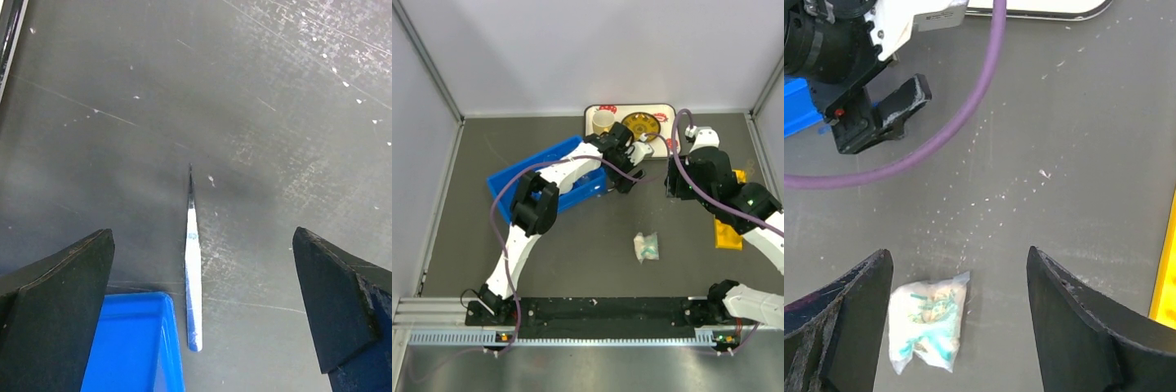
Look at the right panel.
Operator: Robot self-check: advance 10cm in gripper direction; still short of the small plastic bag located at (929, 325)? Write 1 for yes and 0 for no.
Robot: 0
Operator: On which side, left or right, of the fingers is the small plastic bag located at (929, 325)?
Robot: left
